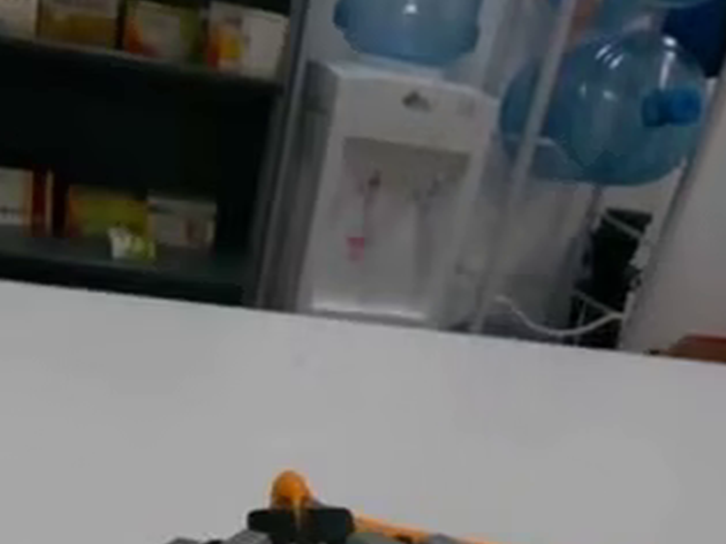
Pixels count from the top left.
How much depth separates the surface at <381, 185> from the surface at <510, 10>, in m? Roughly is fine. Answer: ~0.3m.
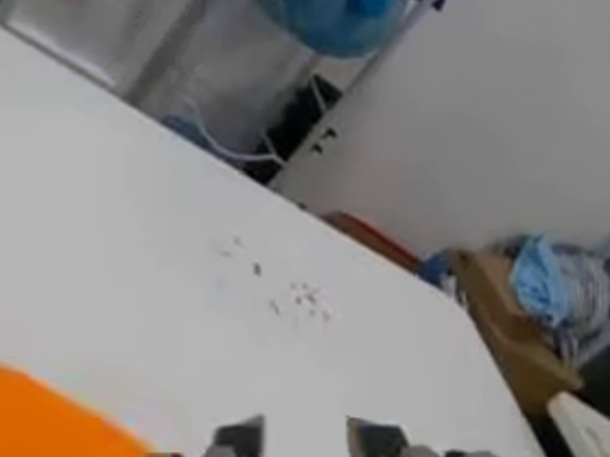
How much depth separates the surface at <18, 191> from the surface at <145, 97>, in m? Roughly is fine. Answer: ~1.4m.
